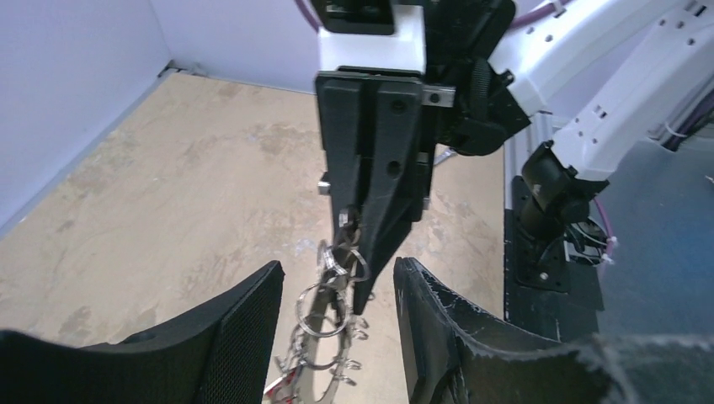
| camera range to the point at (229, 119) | 69.0 centimetres |
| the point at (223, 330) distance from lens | 8.3 centimetres |
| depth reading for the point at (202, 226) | 53.5 centimetres |
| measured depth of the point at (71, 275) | 48.0 centimetres |
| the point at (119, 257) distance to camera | 49.9 centimetres |
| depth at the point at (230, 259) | 50.2 centimetres |
